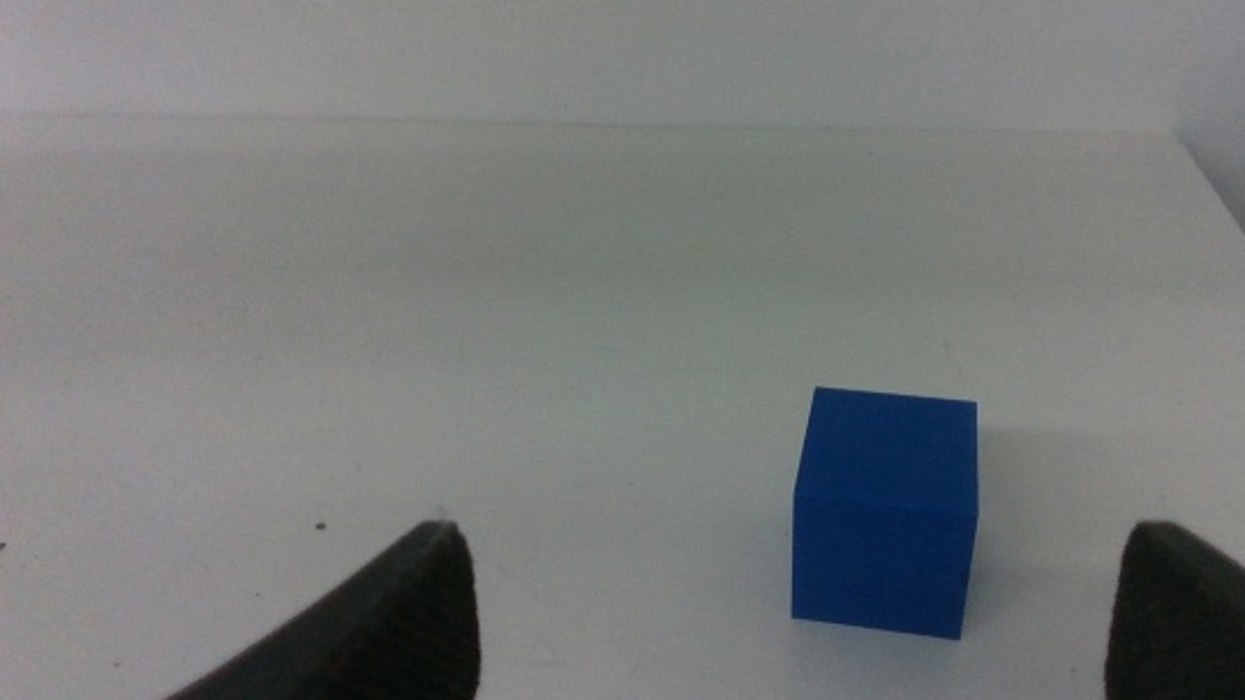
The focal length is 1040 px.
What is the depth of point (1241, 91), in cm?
60.6
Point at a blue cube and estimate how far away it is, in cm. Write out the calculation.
Location: (883, 511)
Edges: (874, 627), (896, 397)
Apparent size = sqrt((896 - 874)^2 + (627 - 397)^2) = 231 px
Physical size: about 6.7 cm
Distance from the camera = focal length * physical size / apparent size = 1040 * 6.7 / 231 = 30.2 cm
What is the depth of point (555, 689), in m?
0.294
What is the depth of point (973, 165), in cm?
59.0
